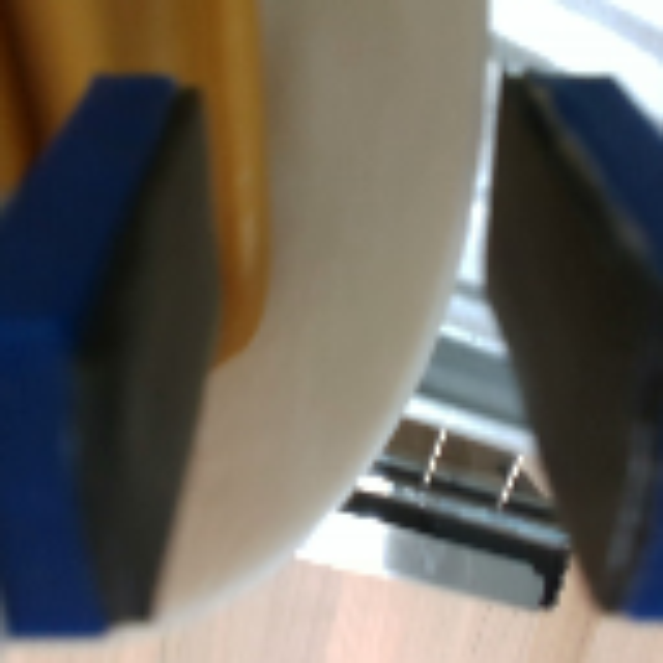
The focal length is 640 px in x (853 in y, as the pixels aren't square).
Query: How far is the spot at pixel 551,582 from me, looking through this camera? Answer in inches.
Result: Around 9.6 in.
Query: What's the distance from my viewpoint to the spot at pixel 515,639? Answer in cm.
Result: 31.3 cm or so.
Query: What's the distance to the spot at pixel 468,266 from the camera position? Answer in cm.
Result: Roughly 24.4 cm from the viewpoint.
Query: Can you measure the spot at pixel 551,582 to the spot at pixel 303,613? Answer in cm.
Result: Straight line: 11.2 cm.
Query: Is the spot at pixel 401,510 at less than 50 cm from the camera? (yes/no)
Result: yes
